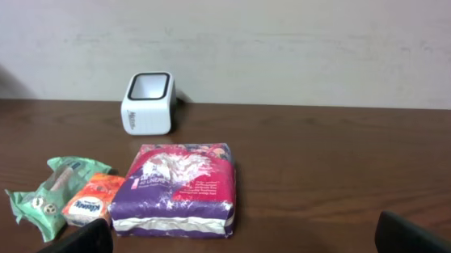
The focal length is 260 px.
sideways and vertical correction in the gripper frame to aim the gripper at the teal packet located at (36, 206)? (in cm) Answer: 22.4cm left; 11.1cm down
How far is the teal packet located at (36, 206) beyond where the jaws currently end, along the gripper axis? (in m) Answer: 0.159m
